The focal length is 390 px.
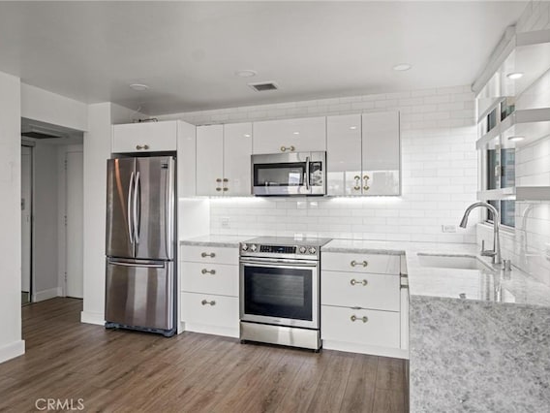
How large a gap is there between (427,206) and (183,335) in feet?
8.95

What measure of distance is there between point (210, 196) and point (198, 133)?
71 cm

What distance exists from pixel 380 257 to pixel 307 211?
1.08m

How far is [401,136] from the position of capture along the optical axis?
380 centimetres

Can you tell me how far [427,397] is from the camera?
1.68 meters

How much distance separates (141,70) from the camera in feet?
10.5

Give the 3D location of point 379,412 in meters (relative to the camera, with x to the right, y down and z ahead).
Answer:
(0.66, 1.30, 2.47)

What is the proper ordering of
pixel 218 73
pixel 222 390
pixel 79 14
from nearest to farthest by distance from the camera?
pixel 79 14 → pixel 222 390 → pixel 218 73

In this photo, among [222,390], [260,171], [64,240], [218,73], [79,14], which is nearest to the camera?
[79,14]

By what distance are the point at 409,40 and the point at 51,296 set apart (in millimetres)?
5456

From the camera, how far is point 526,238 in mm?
2288

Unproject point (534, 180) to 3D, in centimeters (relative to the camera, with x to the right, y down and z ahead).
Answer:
(143, -14, 216)

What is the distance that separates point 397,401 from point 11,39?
3.55 metres

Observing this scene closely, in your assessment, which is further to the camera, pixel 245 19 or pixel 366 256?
pixel 366 256

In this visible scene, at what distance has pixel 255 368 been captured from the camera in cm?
310

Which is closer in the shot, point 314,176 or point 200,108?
point 314,176

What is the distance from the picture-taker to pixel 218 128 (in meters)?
4.12

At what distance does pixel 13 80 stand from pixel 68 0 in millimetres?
1647

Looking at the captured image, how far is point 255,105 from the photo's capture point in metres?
4.36

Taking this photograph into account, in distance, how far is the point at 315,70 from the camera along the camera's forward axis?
324cm

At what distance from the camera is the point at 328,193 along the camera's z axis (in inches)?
149

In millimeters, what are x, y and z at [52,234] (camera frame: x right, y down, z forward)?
(-3156, 392, 5457)

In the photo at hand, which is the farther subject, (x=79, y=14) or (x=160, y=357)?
(x=160, y=357)
